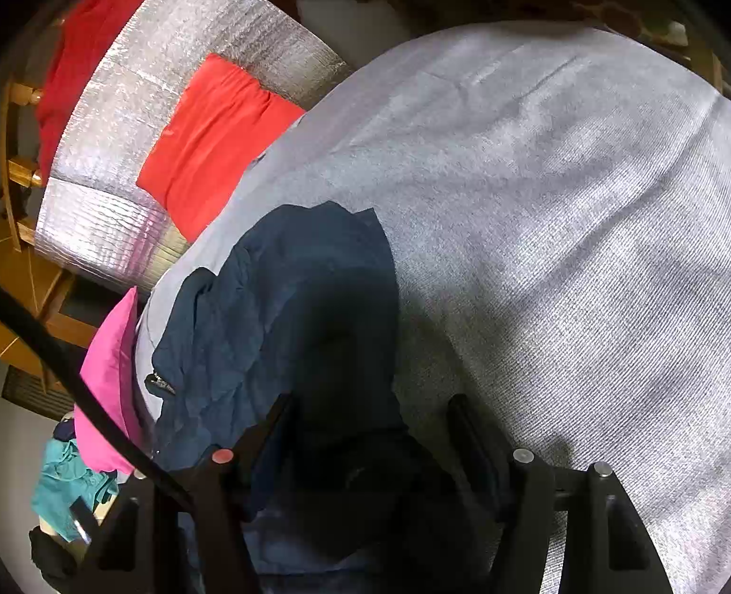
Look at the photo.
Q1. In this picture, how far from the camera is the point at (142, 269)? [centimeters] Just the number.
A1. 76.7

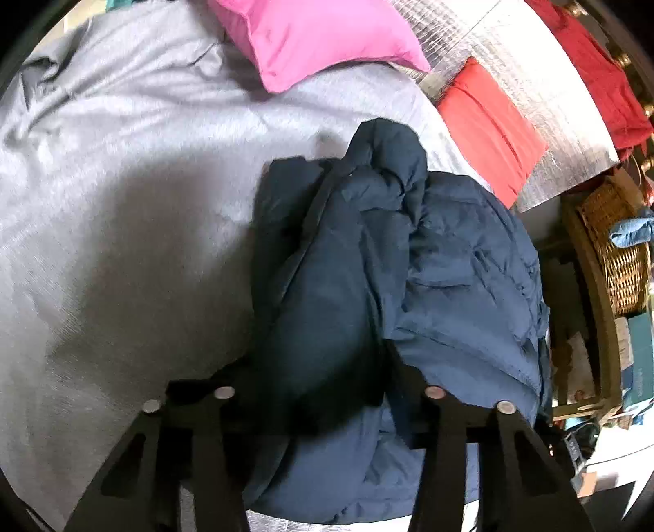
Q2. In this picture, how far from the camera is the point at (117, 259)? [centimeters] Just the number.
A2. 11.0

